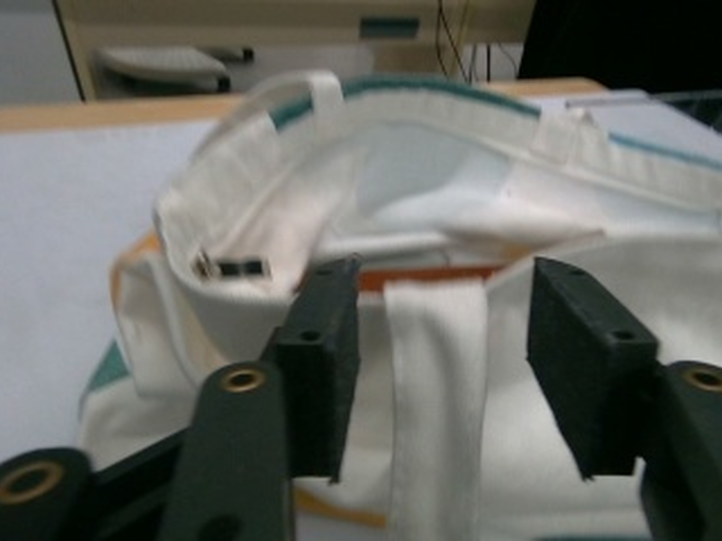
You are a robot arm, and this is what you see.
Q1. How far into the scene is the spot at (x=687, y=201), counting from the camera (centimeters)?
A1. The distance between the lens and the spot at (x=687, y=201) is 28.8 cm.

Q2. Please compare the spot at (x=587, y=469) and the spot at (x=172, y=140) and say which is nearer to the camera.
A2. Weighing the spot at (x=587, y=469) against the spot at (x=172, y=140) for camera distance, the nearer is the spot at (x=587, y=469).

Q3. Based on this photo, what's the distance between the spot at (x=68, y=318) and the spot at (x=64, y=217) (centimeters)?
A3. The real-world distance between the spot at (x=68, y=318) and the spot at (x=64, y=217) is approximately 9.8 cm.

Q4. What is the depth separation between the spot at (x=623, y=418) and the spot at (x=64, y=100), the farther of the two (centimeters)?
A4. The difference in camera distance, the spot at (x=64, y=100) minus the spot at (x=623, y=418), is 123.0 cm.

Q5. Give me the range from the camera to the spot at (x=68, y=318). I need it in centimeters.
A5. The distance between the lens and the spot at (x=68, y=318) is 28.5 cm.

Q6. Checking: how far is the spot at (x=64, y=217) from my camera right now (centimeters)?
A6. The estimated depth of the spot at (x=64, y=217) from the camera is 34.9 cm.

